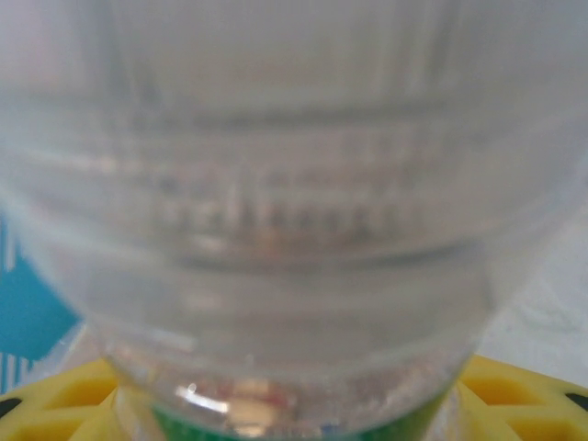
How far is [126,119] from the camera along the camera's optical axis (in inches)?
7.27

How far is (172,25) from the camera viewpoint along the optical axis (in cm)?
16.0

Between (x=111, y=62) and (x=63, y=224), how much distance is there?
8.5cm

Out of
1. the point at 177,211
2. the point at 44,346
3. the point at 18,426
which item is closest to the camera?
the point at 18,426

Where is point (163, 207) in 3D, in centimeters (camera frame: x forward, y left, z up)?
(19.5, 6.8, 0.8)

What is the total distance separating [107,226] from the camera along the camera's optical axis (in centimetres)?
19.1

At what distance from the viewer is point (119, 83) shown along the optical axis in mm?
174

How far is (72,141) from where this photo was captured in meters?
0.18

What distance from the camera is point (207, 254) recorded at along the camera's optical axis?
196 mm

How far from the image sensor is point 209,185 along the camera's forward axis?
19.5 cm

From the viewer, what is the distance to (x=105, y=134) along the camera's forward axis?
7.23 inches

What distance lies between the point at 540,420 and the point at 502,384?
12 mm

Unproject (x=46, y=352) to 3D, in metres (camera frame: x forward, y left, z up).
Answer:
(0.273, 0.185, -0.100)

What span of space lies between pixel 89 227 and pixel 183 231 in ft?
0.16

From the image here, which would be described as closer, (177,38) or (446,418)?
(446,418)

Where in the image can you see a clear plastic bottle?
(294,211)

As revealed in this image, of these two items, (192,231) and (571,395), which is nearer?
(571,395)

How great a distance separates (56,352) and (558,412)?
1.066 ft
